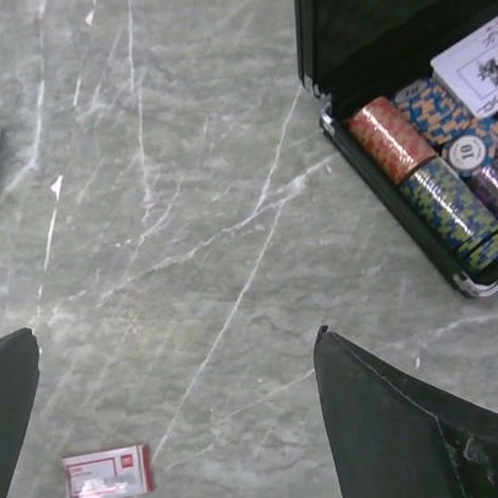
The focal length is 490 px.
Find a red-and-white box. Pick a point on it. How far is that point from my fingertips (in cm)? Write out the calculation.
Where the fingertips would meet: at (174, 343), depth ≈ 14.9 cm
Red-and-white box: at (111, 475), depth ≈ 39.7 cm
Ahead = object depth − fingertip depth = 39.7 − 14.9 = 24.8 cm
Right of the fingertips ≈ -6.1 cm
Down from the fingertips ≈ 14.0 cm
Total distance = √(ahead² + right² + down²) = √(24.8² + (-6.1)² + 14.0²) = 29.1 cm
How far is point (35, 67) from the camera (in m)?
0.514
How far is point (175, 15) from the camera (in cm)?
50.4
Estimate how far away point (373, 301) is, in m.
0.411
